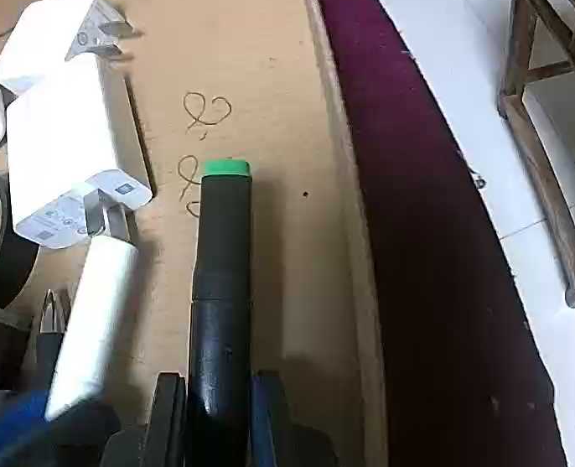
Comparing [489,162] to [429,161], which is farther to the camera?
[489,162]

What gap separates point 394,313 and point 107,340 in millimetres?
82

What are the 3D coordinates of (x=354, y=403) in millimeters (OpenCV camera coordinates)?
(19, 45, 132)

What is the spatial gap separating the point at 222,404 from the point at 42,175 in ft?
0.326

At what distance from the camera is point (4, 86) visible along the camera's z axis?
0.658ft

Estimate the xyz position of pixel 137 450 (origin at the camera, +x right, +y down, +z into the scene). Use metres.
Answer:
(-0.027, 0.041, 0.088)

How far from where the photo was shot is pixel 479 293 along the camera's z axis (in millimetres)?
140

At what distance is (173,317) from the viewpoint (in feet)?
0.508

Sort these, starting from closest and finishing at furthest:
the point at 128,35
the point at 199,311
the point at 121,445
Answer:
the point at 121,445
the point at 199,311
the point at 128,35

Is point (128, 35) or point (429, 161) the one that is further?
point (128, 35)

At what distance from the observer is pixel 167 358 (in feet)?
0.496

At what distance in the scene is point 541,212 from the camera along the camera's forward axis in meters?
0.848

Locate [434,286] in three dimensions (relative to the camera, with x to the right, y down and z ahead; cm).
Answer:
(4.2, 1.5, 14.3)

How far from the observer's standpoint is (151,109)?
18.3 cm

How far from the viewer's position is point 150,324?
156 millimetres

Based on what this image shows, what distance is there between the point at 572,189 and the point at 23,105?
902 mm

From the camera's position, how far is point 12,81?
0.638 feet

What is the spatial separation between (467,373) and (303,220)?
0.065 metres

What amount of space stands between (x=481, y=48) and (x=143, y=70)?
0.972m

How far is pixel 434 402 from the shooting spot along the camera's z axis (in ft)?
0.435

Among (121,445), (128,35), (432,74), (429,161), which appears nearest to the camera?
(121,445)

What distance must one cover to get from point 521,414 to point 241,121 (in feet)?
0.412

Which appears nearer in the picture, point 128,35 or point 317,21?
point 317,21
